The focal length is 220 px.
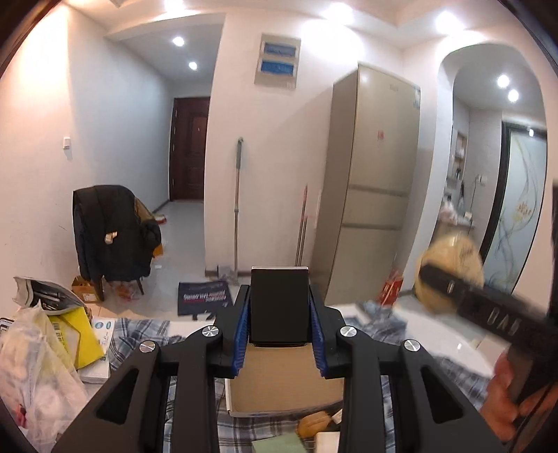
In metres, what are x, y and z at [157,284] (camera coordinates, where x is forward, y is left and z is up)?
(1.614, 1.049, -0.430)

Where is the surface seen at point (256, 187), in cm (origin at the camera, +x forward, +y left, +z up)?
(163.4, 17.3, 37.0)

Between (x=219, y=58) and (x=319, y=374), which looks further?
(x=219, y=58)

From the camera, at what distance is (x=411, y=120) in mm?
1088

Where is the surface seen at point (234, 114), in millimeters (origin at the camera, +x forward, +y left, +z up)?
(1401, 334, 906)

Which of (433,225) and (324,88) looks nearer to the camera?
(324,88)

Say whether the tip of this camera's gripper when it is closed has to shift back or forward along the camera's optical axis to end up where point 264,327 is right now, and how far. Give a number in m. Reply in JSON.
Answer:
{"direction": "back", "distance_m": 0.037}

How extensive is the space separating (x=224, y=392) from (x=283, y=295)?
0.314 meters

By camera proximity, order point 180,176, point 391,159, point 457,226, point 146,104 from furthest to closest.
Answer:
point 180,176 → point 146,104 → point 457,226 → point 391,159

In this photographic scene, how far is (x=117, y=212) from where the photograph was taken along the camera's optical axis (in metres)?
1.058

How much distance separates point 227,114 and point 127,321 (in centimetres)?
150.1

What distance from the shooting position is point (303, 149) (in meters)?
1.577

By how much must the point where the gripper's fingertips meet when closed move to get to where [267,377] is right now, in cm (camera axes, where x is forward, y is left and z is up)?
(19.9, 2.1, -22.7)

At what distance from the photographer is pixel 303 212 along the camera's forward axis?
155.2 centimetres

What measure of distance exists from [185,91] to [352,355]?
4673 millimetres

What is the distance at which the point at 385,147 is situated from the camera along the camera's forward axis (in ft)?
3.777

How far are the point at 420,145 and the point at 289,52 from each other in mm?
1315

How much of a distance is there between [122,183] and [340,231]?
2.564m

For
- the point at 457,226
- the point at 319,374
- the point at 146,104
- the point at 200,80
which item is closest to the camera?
the point at 319,374

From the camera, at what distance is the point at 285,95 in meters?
1.392

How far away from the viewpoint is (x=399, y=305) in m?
1.626

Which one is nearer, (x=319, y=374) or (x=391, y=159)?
(x=319, y=374)

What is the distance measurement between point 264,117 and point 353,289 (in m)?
1.483

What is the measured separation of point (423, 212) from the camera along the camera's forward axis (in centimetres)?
146.6

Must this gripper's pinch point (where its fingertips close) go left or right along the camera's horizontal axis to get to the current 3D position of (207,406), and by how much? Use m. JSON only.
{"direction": "left", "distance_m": 0.019}

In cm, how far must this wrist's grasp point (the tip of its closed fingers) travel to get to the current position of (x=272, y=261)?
177.0

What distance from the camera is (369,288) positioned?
158.0cm
